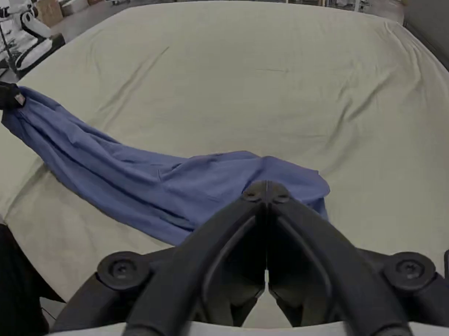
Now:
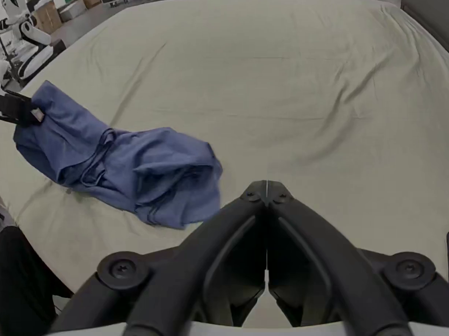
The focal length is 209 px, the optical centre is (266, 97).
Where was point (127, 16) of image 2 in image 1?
[128, 17]
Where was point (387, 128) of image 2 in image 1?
[389, 147]
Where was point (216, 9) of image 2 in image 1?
[219, 16]
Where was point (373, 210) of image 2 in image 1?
[375, 230]
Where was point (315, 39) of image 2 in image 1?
[318, 53]
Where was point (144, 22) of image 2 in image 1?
[146, 23]
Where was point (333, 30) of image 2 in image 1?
[337, 45]
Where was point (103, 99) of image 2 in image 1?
[99, 99]
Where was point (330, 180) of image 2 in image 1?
[332, 199]
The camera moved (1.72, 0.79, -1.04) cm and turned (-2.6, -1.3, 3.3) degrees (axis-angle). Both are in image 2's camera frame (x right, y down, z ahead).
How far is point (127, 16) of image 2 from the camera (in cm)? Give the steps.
In image 1: (128, 17)
Lens distortion: too large to triangulate
Depth by eye ≈ 113.8 cm
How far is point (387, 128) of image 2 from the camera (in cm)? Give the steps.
In image 1: (389, 147)
Lens distortion: too large to triangulate
Depth by eye ≈ 36.9 cm
